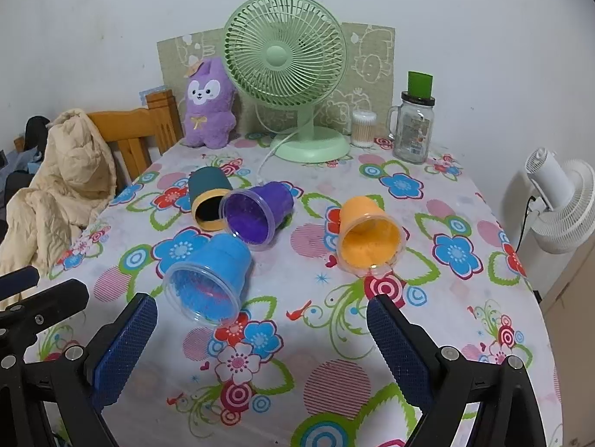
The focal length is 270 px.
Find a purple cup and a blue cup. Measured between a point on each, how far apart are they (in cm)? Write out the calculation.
Purple cup: at (252, 213), depth ≈ 37.8 cm
Blue cup: at (204, 285), depth ≈ 27.7 cm
Offset across the image ≈ 9.4 cm
Depth offset = 37.8 - 27.7 = 10.1 cm
Total distance = √(offset across the image² + depth offset²) = √(9.4² + 10.1²) = 13.8 cm
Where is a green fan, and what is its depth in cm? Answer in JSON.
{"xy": [283, 53], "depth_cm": 35.5}
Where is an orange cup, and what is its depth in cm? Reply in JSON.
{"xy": [370, 240], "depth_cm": 32.0}
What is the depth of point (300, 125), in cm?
53.2
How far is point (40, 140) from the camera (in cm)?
69.3
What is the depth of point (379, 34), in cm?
45.1
